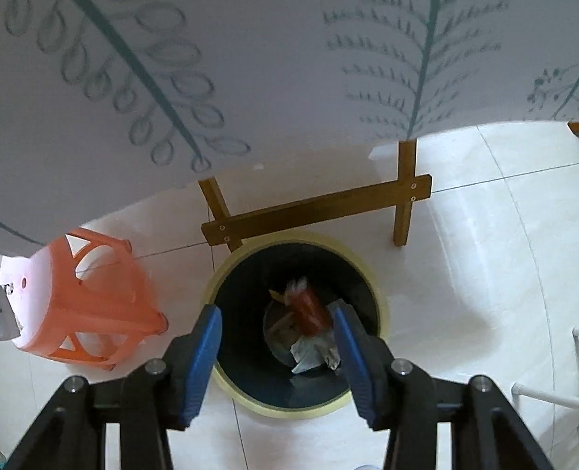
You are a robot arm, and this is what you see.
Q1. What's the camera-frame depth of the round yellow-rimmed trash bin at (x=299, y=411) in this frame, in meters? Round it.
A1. The depth is 0.30 m.

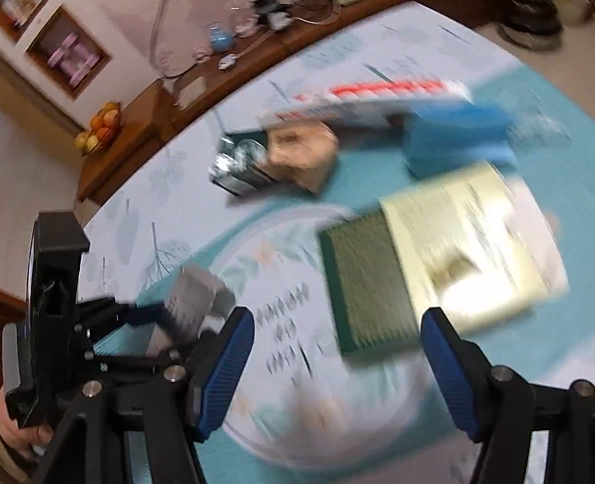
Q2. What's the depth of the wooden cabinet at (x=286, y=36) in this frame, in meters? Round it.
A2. The depth is 0.97 m.

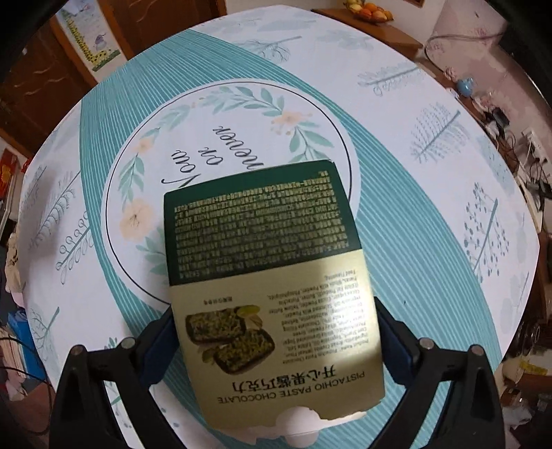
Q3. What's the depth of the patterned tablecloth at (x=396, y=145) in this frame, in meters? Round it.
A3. The depth is 0.14 m.

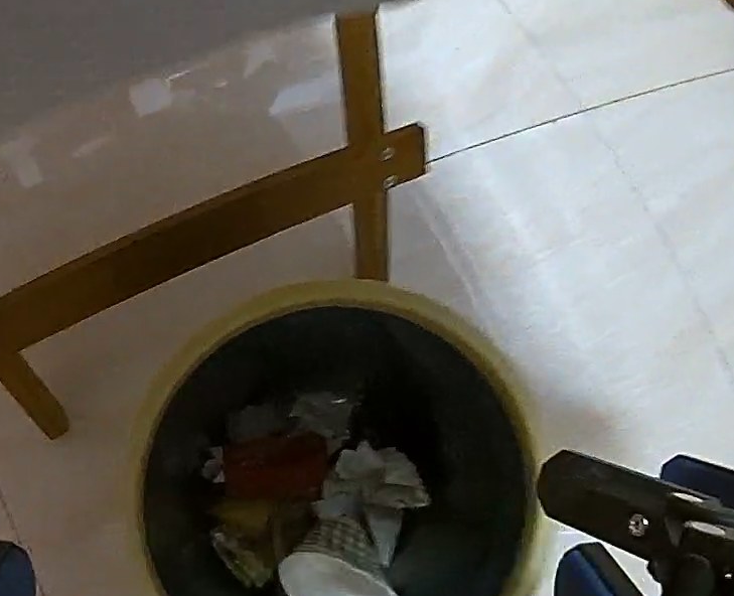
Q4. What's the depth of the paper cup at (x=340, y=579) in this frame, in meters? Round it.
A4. The depth is 0.39 m.

